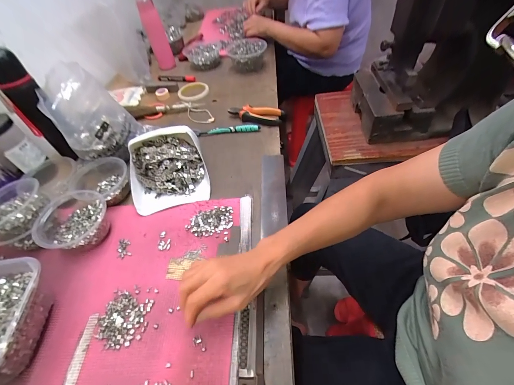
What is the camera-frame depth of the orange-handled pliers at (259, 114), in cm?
68.8
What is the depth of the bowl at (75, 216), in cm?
47.1
